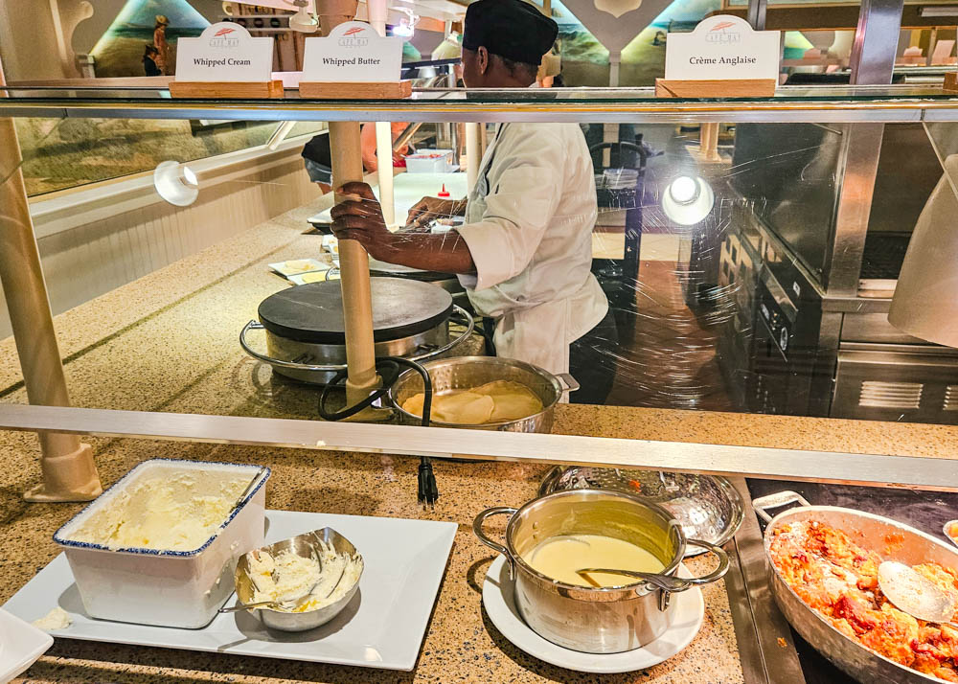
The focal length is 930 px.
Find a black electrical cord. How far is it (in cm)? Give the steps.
Location: (388, 381)
Edge pixels: (344, 370), (438, 498)
Span in the image = sqrt((438 - 344)^2 + (498 - 370)^2) = 159 px
True span ≈ 25.8 cm
Distance from the camera = focal length * true span / span in the image = 930 * 25.8 / 159 = 150.9 cm
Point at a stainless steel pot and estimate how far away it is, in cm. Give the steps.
Location: (595, 604)
Edge pixels: (472, 530), (719, 578)
Span in the image = sqrt((719 - 472)^2 + (578 - 530)^2) = 252 px
True span ≈ 32.4 cm
Distance from the camera = focal length * true span / span in the image = 930 * 32.4 / 252 = 119.6 cm
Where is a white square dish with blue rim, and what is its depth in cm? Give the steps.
Location: (167, 570)
Edge pixels: (82, 599), (264, 503)
Span in the image = sqrt((264 - 82)^2 + (599 - 503)^2) = 206 px
True span ≈ 27.2 cm
Distance from the camera = focal length * true span / span in the image = 930 * 27.2 / 206 = 122.8 cm
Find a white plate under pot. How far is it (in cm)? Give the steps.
Location: (580, 659)
Edge pixels: (490, 617), (691, 640)
Span in the image = sqrt((691 - 490)^2 + (640 - 617)^2) = 202 px
True span ≈ 26.4 cm
Distance from the camera = focal length * true span / span in the image = 930 * 26.4 / 202 = 121.5 cm
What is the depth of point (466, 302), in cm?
151.9
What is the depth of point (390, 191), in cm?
142.0
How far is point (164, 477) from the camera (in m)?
1.38
